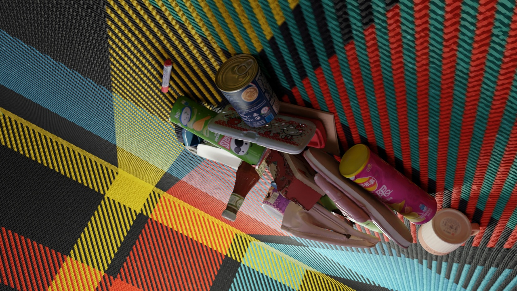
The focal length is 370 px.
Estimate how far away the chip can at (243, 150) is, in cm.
84.5
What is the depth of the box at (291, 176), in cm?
80.1
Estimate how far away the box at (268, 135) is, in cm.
70.4
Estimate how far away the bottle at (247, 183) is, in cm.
87.9
